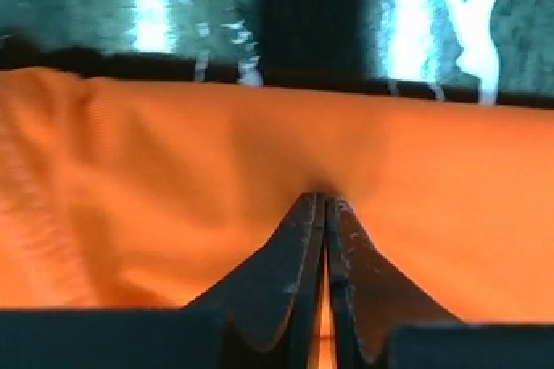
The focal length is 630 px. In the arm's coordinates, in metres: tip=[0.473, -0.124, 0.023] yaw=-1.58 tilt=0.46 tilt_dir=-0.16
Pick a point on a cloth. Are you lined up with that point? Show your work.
Cloth: pixel (92, 192)
Spot straight below the gripper: (322, 196)
Gap right in the image ≈ -0.053 m
Gap up in the image ≈ 0.008 m
Image right, in the arm's axes = (cos(yaw), sin(yaw)) = (cos(-1.58), sin(-1.58)) = (-0.009, -1.000)
Image up, in the arm's axes = (-sin(yaw), cos(yaw)) = (1.000, -0.009)
Move = gap right × image right + gap up × image up = -0.053 × (-0.009, -1.000) + 0.008 × (1.000, -0.009) = (0.008, 0.053) m
Target = tip + move = (0.473, -0.124) + (0.008, 0.053) = (0.481, -0.071) m
Distance to move = √(0.008² + 0.053²) = 0.054 m
Lined up (within 0.02 m)? 0.054 ≥ 0.02, so no
